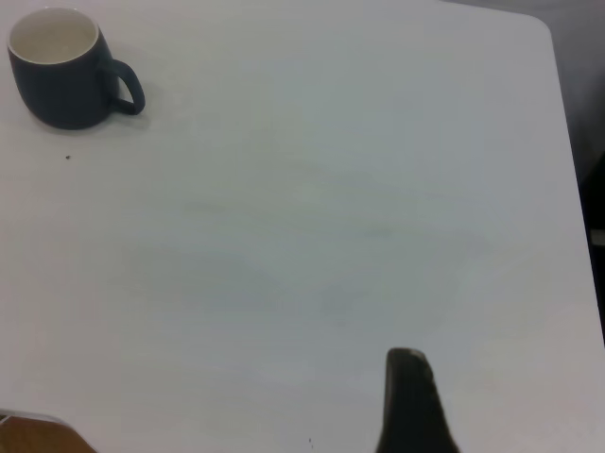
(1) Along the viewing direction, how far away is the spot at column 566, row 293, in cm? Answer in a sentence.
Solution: From the lens, the spot at column 566, row 293 is about 53.4 centimetres away.
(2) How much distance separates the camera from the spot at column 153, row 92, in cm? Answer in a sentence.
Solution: Judging by eye, the spot at column 153, row 92 is 61.9 centimetres from the camera.
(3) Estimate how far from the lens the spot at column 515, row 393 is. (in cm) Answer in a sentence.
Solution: In camera coordinates, the spot at column 515, row 393 has a depth of 48.4 centimetres.
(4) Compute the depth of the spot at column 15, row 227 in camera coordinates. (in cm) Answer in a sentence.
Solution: The spot at column 15, row 227 lies at roughly 52.5 centimetres from the camera.
